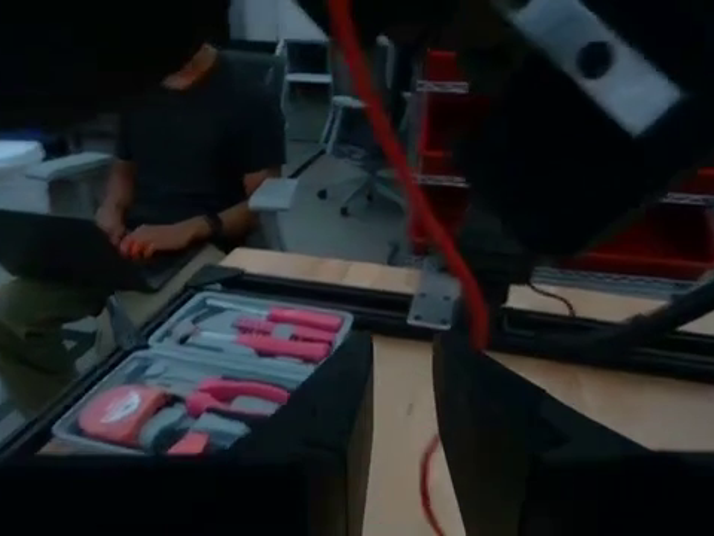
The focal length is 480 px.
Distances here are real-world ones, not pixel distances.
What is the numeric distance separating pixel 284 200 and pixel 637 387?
0.832m

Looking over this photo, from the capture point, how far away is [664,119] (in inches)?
2.91

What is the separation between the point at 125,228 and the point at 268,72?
56.5 cm

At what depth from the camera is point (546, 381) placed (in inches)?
19.91

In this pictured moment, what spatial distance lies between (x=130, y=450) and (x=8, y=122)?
38.4cm

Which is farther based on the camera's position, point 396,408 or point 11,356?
point 11,356

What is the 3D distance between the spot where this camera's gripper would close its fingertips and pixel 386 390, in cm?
39.4

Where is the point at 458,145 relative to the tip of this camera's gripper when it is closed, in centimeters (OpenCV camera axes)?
(0.9, -4.5, -1.3)

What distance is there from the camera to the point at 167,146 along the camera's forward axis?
1.255 metres

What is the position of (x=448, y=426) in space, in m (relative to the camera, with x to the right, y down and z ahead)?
(0.018, 0.030, 0.092)

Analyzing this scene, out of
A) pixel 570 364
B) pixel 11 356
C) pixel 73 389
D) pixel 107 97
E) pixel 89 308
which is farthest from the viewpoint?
pixel 89 308

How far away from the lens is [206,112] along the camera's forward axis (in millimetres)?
1232

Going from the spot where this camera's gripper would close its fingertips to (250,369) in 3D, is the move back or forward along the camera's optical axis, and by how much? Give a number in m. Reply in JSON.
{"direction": "forward", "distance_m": 0.372}

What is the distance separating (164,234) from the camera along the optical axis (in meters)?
1.120

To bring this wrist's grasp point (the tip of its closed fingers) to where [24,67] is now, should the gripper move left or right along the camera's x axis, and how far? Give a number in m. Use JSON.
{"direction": "left", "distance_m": 0.057}

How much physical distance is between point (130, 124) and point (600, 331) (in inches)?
48.90

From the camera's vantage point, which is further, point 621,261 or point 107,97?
point 621,261

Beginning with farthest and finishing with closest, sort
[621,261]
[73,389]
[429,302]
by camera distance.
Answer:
[621,261] > [429,302] > [73,389]

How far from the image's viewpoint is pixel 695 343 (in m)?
0.538

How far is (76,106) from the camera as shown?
75mm

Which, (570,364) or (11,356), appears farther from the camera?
(11,356)

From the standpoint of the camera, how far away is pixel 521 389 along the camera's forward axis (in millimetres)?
76

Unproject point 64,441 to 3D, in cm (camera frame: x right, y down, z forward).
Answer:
(-24.1, 14.3, 39.4)

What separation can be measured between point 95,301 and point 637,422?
116.5 cm

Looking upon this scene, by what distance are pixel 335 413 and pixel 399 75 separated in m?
3.163

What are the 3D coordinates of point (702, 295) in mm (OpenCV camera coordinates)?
(344, 27, 471)

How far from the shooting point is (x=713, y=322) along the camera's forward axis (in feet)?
1.976
